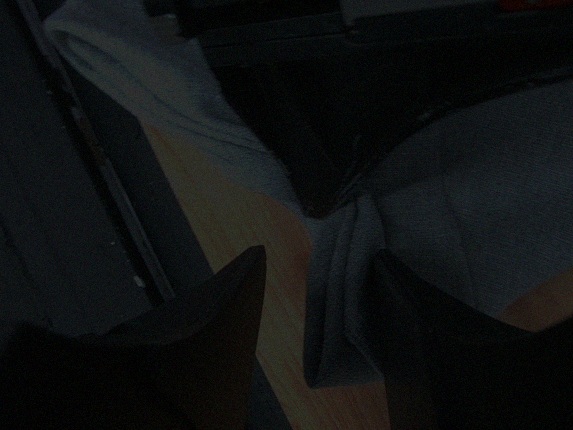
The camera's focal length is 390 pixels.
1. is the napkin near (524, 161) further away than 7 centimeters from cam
yes
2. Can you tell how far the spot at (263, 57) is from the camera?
The range from the camera to the spot at (263, 57) is 10 centimeters.
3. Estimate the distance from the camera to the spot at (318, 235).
The distance from the camera to the spot at (318, 235) is 16 centimeters.
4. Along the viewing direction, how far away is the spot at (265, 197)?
Seen from the camera, the spot at (265, 197) lies at a depth of 19 centimeters.
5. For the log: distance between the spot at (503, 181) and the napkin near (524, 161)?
distance from the spot at (503, 181) to the napkin near (524, 161) is roughly 1 centimeter
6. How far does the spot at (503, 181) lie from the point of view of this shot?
Along the camera's viewing axis, the spot at (503, 181) is 15 centimeters out.
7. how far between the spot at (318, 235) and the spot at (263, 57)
Straight-line distance, the spot at (318, 235) to the spot at (263, 57): 8 centimeters.
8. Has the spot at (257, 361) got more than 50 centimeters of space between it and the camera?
no
